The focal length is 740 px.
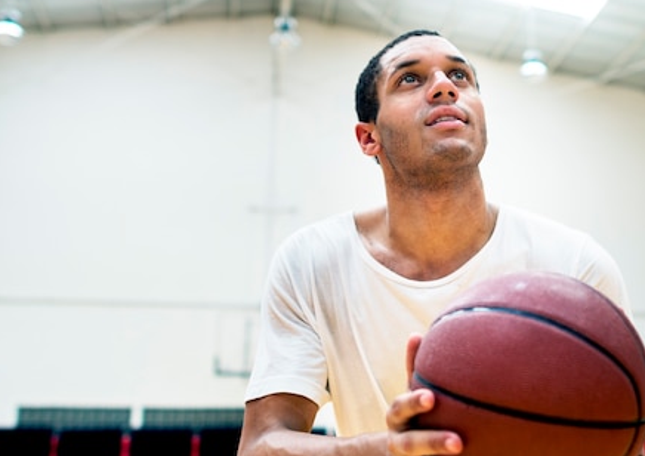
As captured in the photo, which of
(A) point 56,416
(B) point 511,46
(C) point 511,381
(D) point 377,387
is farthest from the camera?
(B) point 511,46

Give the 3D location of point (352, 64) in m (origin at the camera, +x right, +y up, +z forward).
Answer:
(0.50, 2.69, 12.25)

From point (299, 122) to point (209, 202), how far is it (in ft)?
6.33

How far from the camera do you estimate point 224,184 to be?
1140cm

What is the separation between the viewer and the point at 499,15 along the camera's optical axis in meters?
11.2

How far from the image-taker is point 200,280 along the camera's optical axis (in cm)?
1098

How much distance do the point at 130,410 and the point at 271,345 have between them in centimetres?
938

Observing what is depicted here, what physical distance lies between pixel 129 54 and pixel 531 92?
662cm

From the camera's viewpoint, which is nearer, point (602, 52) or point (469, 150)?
point (469, 150)

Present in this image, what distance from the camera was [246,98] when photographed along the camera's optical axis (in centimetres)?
1183

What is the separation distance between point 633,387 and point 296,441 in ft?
2.02

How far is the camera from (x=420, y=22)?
1173cm

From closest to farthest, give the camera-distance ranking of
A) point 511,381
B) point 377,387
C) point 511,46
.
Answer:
point 511,381, point 377,387, point 511,46

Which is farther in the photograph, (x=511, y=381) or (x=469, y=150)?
(x=469, y=150)

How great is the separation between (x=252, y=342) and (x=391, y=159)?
9.34 metres

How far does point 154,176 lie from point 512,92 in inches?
236

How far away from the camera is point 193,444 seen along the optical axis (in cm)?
952

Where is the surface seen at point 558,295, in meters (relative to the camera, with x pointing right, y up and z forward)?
(0.38, -0.11, 1.19)

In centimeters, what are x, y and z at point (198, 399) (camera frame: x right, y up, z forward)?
(-178, -247, 1054)

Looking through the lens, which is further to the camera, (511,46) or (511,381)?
(511,46)

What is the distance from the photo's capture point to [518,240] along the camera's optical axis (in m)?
1.75

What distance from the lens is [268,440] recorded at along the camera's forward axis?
1449 mm

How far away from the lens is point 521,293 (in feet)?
3.87
